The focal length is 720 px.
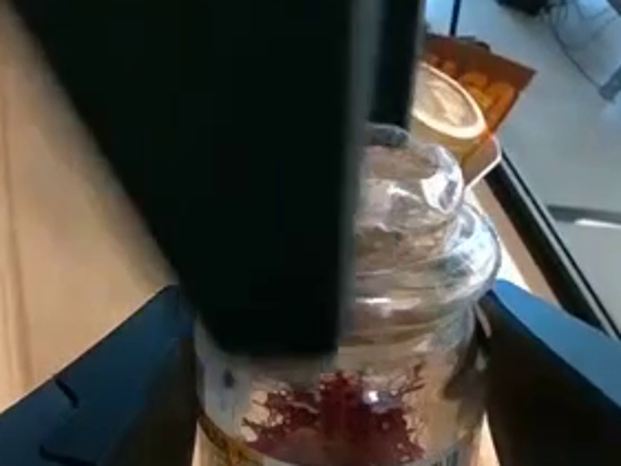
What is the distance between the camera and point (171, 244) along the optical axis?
5.9cm

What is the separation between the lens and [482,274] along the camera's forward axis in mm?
86

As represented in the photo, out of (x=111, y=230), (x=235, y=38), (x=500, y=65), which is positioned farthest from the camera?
(x=500, y=65)

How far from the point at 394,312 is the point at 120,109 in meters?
0.04

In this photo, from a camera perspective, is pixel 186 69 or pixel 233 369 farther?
pixel 233 369

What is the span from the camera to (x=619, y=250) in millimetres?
2334

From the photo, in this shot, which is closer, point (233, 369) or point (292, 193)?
point (292, 193)

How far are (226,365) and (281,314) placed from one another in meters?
0.03

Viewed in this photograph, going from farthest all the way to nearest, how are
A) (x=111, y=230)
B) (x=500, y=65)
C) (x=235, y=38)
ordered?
(x=500, y=65)
(x=111, y=230)
(x=235, y=38)

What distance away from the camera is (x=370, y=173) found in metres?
0.09

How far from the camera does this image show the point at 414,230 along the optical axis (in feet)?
0.27

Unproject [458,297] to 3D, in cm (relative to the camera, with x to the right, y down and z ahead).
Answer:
(1.7, 0.7, 8.3)

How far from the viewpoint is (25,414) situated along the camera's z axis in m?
0.07

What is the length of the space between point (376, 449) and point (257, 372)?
17 millimetres

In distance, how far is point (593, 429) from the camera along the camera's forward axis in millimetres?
73

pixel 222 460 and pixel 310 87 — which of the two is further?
pixel 222 460

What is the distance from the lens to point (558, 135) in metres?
2.68

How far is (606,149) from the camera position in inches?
110.23

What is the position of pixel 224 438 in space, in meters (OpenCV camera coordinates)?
(-0.011, 0.025, 0.089)

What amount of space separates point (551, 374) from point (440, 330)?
1.3cm

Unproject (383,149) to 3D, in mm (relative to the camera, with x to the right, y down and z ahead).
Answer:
(9, -10, 90)

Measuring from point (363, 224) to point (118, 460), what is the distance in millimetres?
35
